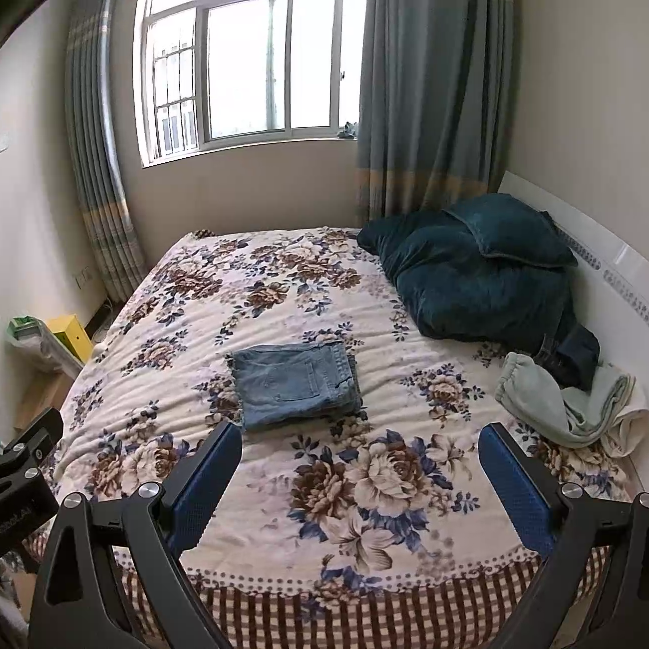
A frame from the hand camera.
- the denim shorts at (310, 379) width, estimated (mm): 295
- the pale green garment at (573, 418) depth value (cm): 66.1
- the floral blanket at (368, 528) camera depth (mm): 531
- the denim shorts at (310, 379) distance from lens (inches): 29.6
